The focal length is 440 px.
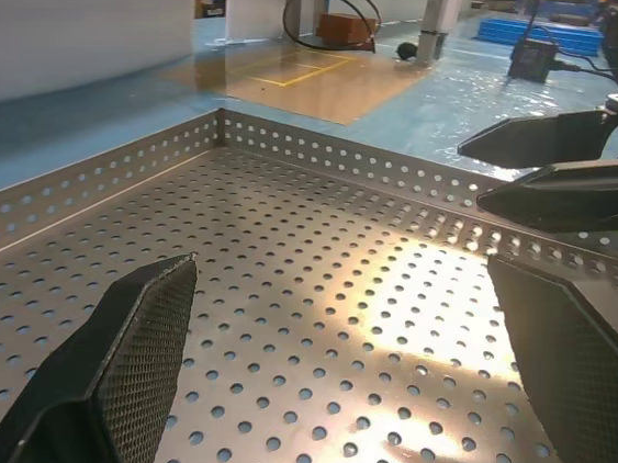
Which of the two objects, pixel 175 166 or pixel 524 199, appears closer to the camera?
pixel 524 199

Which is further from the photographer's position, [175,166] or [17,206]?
[175,166]

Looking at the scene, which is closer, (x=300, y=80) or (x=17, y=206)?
(x=17, y=206)

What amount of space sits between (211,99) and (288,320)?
43.2 centimetres

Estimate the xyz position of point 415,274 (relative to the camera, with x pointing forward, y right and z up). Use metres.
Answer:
(0.291, 0.071, -0.029)

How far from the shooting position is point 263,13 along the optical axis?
3.008 feet

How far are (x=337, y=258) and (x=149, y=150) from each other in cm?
19.3

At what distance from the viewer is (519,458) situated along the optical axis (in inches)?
7.27

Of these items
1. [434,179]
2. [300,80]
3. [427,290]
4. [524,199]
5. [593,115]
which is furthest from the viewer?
[300,80]

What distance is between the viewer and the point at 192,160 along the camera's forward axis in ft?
1.357

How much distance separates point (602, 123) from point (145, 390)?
0.819 feet

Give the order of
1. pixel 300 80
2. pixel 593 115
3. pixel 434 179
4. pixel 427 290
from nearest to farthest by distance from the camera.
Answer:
1. pixel 593 115
2. pixel 427 290
3. pixel 434 179
4. pixel 300 80

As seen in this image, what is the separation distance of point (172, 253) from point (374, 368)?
0.152 metres

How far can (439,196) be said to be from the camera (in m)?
0.366

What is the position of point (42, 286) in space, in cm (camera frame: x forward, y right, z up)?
(25.2, -16.0, -3.3)

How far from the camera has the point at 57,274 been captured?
0.262 meters

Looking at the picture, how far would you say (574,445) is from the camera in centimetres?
7.4

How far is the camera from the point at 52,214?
0.305 meters

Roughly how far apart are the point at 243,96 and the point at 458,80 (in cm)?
43.0

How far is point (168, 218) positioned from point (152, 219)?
0.039 feet

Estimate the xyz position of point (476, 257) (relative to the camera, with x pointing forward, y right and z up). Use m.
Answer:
(0.315, 0.121, -0.019)

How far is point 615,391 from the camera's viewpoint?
6.4cm

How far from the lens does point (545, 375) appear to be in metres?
0.082
